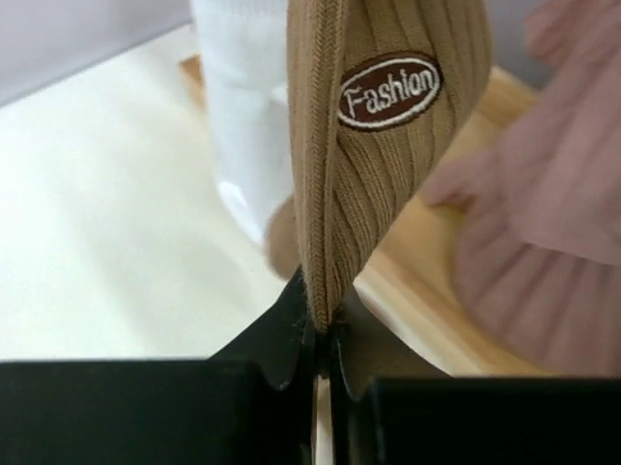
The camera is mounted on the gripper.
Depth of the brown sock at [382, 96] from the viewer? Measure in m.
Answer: It's 0.099m away.
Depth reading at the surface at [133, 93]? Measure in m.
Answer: 0.575m from the camera.
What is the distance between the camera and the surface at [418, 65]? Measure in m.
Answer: About 0.101m from the camera.
